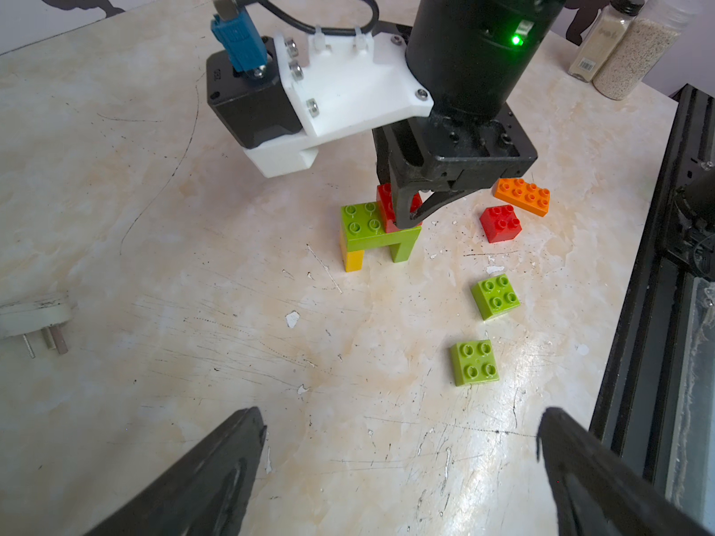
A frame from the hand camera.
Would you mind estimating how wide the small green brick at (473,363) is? 3.5 centimetres
